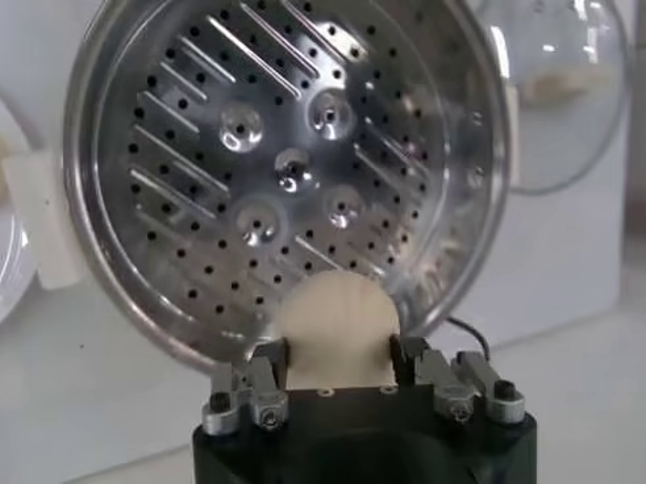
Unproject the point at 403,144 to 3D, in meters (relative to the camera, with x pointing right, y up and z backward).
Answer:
(0.069, 0.084, -0.374)

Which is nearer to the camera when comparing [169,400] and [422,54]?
[422,54]

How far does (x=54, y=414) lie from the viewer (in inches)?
18.28

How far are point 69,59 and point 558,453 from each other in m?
0.62

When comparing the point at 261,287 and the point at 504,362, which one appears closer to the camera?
the point at 261,287

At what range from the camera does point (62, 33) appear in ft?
1.30

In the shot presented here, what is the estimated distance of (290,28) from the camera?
0.33 metres

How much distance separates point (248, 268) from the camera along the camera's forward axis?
0.35m

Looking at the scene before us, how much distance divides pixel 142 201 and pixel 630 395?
22.70 inches

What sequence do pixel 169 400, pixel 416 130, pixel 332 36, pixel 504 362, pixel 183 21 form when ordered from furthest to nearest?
pixel 504 362, pixel 169 400, pixel 416 130, pixel 332 36, pixel 183 21

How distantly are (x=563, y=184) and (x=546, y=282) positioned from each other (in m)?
0.15

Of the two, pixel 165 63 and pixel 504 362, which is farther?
pixel 504 362

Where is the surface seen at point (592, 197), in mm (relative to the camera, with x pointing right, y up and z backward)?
(402, 66, -646)

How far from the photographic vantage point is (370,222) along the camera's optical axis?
378 millimetres

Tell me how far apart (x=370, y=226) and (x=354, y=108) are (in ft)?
0.33

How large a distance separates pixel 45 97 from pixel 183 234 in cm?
21.4

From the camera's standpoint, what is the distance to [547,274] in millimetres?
651

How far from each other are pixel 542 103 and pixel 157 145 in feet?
1.64

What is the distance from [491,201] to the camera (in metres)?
0.34

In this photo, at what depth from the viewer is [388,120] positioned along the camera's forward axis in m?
0.36

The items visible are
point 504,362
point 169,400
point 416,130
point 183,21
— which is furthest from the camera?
point 504,362

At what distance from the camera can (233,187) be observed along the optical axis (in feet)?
1.10

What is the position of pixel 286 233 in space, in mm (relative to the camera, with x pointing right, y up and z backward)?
(-30, 7, -356)
